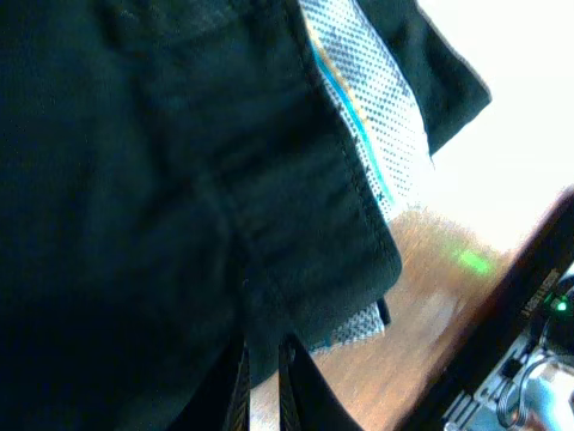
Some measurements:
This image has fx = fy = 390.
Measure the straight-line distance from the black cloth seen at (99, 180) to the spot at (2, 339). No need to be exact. 62 mm
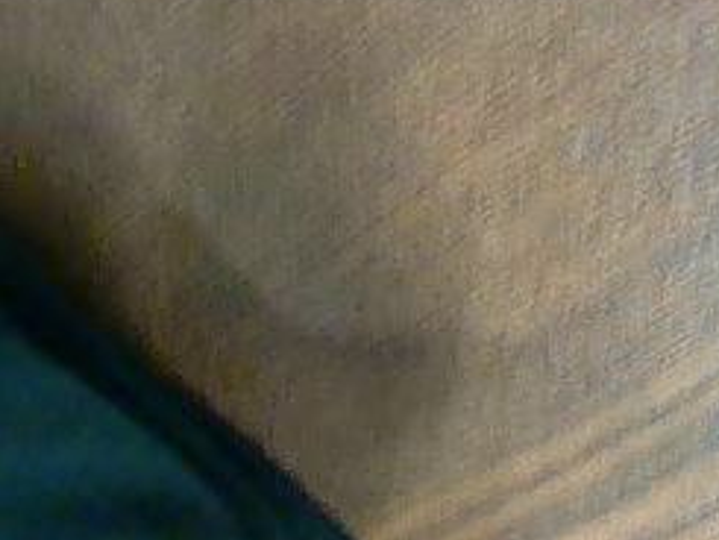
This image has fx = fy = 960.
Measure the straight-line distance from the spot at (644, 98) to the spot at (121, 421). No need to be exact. 101 mm
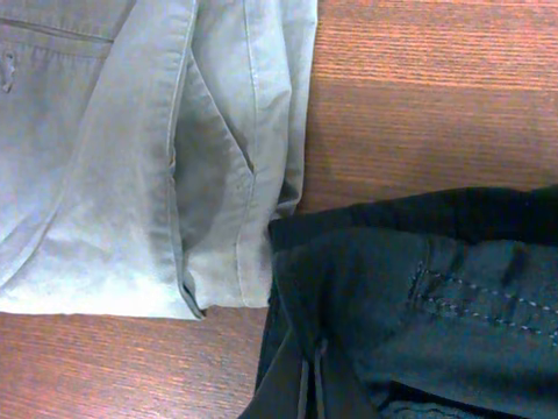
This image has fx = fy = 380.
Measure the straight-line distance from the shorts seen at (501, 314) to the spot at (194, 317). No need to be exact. 149 mm
